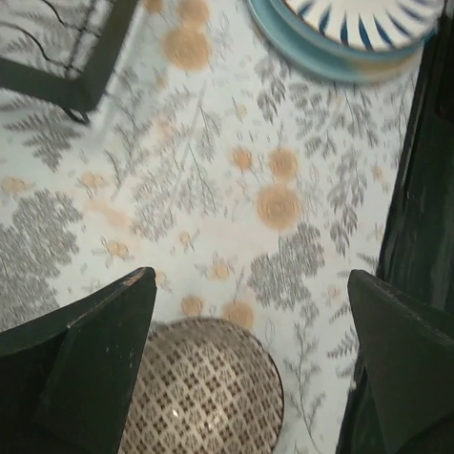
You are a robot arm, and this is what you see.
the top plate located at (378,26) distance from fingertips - 0.337 m
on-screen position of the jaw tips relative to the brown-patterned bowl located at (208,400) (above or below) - above
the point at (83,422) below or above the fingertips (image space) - below
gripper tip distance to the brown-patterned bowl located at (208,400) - 0.190 m
